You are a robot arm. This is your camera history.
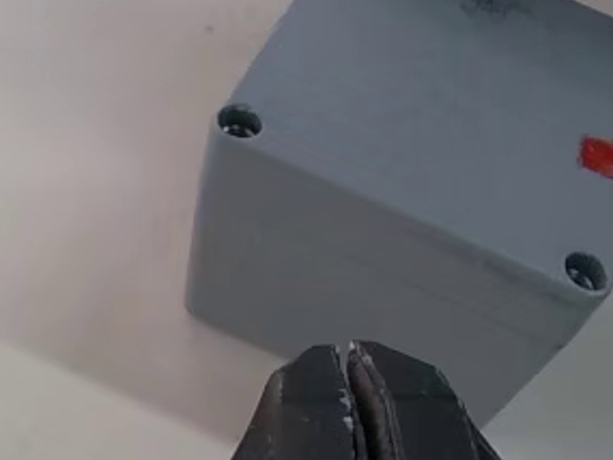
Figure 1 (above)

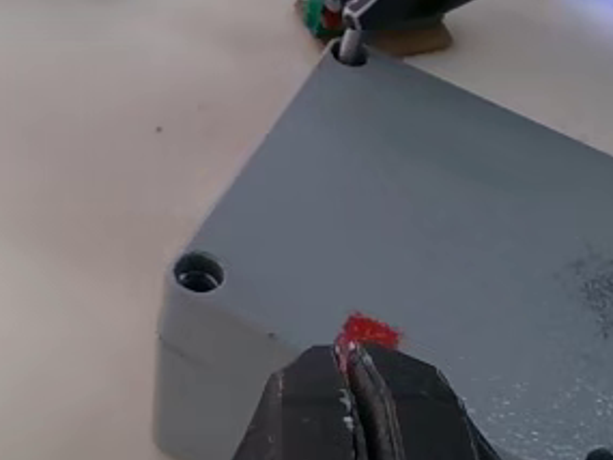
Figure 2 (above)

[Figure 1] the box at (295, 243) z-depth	15.2 cm
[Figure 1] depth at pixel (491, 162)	14.9 cm
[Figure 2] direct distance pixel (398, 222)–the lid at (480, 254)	1.5 cm
